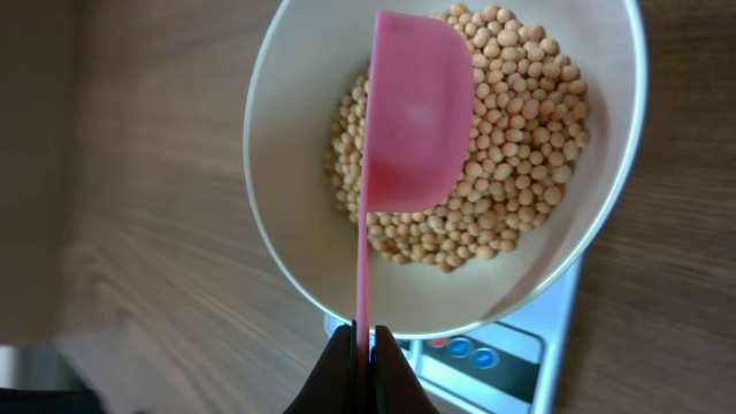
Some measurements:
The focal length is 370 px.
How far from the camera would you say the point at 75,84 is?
67.1 centimetres.
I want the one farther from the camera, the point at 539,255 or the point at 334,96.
That's the point at 334,96.
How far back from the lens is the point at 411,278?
The camera is 18.3 centimetres from the point at 411,278.
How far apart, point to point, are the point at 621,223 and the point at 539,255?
About 7.3 centimetres, straight-line.
